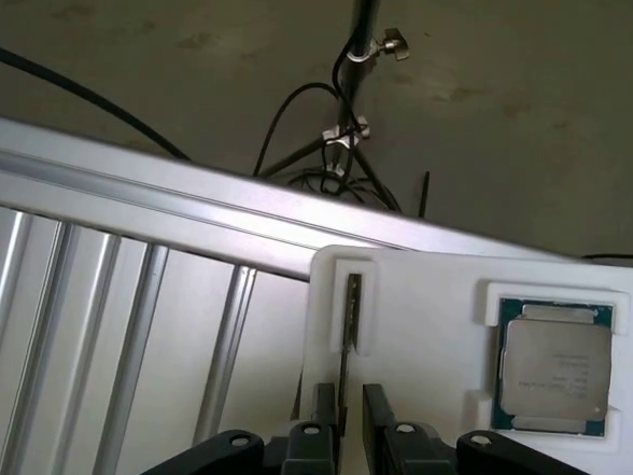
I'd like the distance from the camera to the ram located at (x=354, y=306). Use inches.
roughly 6.7in
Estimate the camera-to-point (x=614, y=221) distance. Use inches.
roughly 41.0in
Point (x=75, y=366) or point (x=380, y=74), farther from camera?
point (x=380, y=74)
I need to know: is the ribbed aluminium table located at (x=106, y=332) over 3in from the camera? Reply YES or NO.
YES
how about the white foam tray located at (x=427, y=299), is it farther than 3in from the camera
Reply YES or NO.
YES
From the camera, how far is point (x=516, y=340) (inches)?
roughly 6.5in
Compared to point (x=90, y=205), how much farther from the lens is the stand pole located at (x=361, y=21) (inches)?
roughly 4.8in
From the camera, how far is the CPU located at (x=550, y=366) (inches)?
roughly 6.5in
